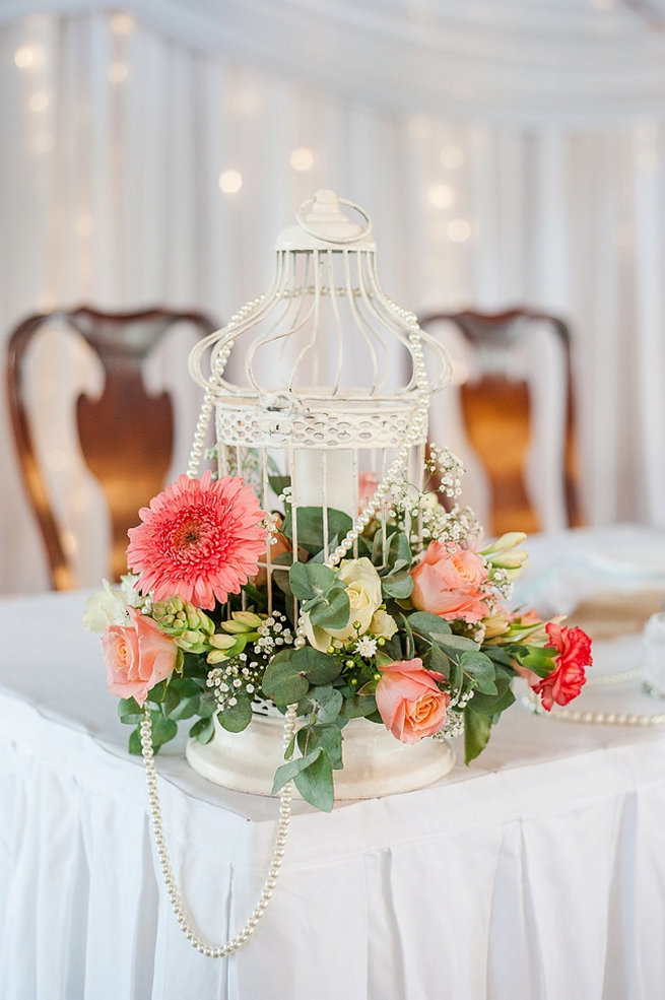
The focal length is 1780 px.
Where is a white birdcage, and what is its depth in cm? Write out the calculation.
Location: (319, 449)
Endpoints: (324, 195), (339, 794)
Span in the image = sqrt((339 - 324)**2 + (794 - 195)**2) = 599 px
True span ~ 44.3 cm
Distance from the camera = focal length * true span / span in the image = 1780 * 44.3 / 599 = 131.6 cm
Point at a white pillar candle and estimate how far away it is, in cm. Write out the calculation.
Location: (325, 479)
Endpoints: (293, 458), (356, 500)
Span in the image = sqrt((356 - 293)**2 + (500 - 458)**2) = 76 px
True span ~ 5.6 cm
Distance from the camera = focal length * true span / span in the image = 1780 * 5.6 / 76 = 131.2 cm
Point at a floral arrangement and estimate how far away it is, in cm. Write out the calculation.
Location: (342, 632)
Endpoints: (86, 612), (586, 637)
Span in the image = sqrt((586 - 86)**2 + (637 - 612)**2) = 501 px
True span ~ 34.5 cm
Distance from the camera = focal length * true span / span in the image = 1780 * 34.5 / 501 = 122.6 cm
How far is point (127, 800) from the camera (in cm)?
131.3
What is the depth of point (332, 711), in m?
1.207
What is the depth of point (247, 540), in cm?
120.6
